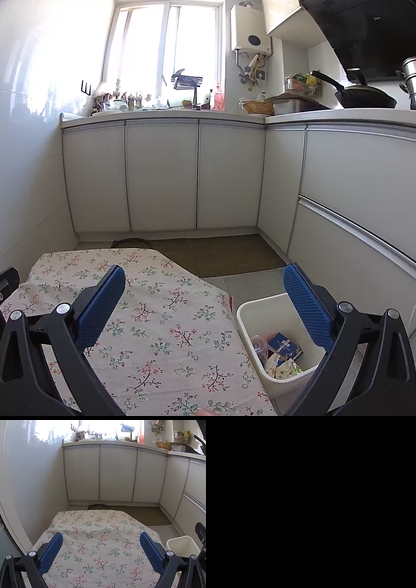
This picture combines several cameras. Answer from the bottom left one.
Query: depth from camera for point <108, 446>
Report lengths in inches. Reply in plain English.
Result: Looking through the camera, point <108, 446> is about 35.6 in away.
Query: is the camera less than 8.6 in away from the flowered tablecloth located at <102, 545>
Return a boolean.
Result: false
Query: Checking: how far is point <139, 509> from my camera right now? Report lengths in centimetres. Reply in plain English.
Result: From where the picture was taken, point <139, 509> is about 118.1 cm away.
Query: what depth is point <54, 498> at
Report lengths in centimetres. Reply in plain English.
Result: The camera sees point <54, 498> at a depth of 84.0 cm.
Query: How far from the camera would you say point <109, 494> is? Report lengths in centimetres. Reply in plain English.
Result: In this image, the depth of point <109, 494> is roughly 115.8 cm.
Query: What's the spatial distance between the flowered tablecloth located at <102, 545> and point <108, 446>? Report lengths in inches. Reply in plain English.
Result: Point <108, 446> lies at a distance from the flowered tablecloth located at <102, 545> of about 36.7 in.
